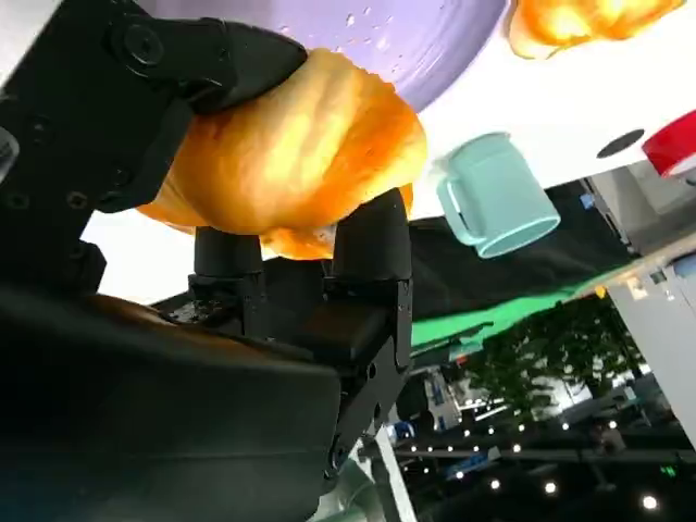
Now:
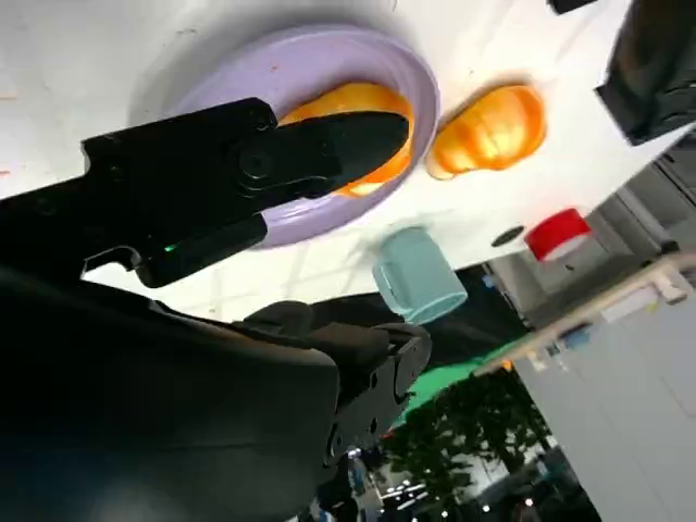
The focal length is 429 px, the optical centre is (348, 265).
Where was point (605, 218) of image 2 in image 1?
out of view
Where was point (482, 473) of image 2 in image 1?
[563, 395]
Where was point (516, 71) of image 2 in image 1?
out of view
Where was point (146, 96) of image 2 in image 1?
out of view
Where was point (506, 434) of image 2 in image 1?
[593, 360]
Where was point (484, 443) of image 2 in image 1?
[568, 367]
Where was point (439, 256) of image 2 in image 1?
[525, 171]
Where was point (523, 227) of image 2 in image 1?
[643, 132]
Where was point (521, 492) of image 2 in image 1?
[604, 414]
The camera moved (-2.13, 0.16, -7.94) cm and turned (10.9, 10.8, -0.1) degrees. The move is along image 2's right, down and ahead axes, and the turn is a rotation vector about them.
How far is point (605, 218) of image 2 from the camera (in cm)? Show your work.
Same point in image 1: out of view, so can't triangulate
Depth ≈ 185.4 cm
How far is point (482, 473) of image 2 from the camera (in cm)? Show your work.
Same point in image 1: (563, 395)
Lens distortion: small
Without the rotation = (563, 395) rotated by (-10.9, -10.8, 0.1) degrees = (481, 477)
Shift in y = 477 − 473 = 4 px, too small to triangulate
Depth ≈ 410.6 cm
